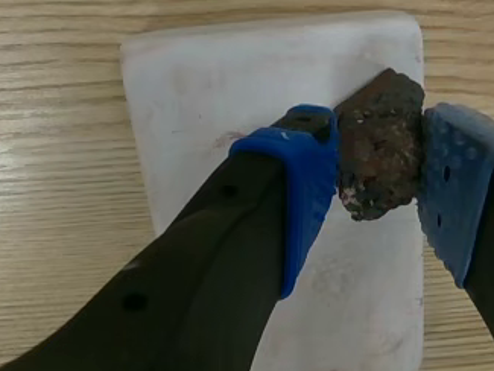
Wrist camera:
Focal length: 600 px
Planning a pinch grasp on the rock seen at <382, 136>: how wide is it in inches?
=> 0.7
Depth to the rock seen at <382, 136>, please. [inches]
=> 5.4
